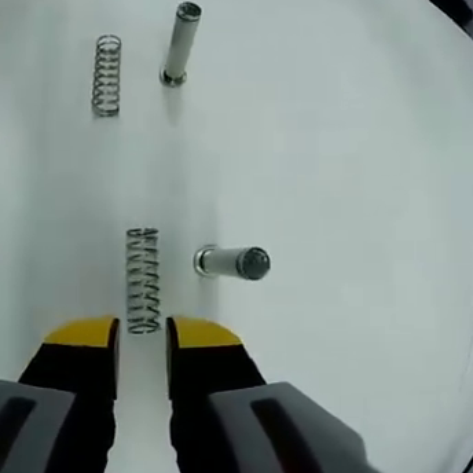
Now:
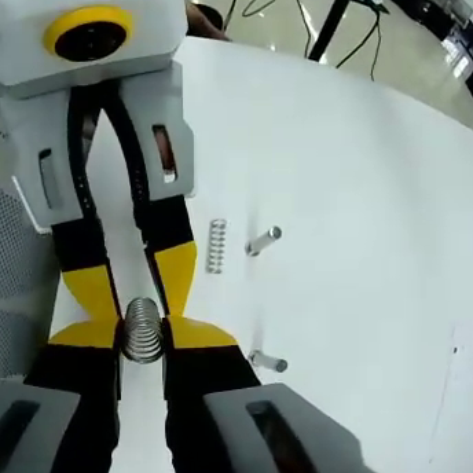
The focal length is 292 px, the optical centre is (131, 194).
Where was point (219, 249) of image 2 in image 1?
[109, 81]
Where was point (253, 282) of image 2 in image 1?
[181, 127]
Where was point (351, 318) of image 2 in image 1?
[360, 190]
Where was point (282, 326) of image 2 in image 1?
[249, 201]
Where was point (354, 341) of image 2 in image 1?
[371, 229]
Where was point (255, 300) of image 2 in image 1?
[189, 156]
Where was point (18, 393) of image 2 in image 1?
on the gripper
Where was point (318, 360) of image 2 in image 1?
[323, 263]
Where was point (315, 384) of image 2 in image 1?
[324, 305]
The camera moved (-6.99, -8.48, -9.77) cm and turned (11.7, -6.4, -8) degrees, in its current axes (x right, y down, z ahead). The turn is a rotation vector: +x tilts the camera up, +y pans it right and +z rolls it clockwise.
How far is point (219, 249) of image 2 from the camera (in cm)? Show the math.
In image 1: (109, 81)
Lens distortion: too large to triangulate
Depth ≈ 27.1 cm
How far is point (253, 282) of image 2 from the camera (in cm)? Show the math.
In image 1: (181, 127)
Lens distortion: too large to triangulate
Depth ≈ 25.7 cm
